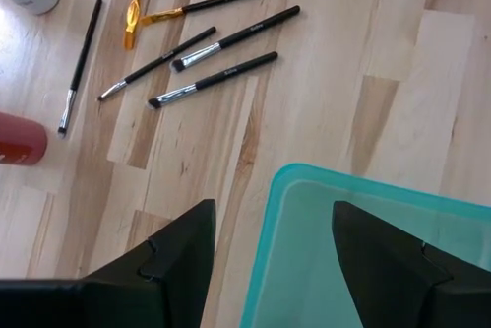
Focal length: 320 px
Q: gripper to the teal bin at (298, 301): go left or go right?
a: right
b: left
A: a
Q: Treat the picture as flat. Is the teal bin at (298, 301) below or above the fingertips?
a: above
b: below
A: b
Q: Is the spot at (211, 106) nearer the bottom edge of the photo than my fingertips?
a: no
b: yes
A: a
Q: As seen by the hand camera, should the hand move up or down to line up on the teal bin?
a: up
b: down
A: b
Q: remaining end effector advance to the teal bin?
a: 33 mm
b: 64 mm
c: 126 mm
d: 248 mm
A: c
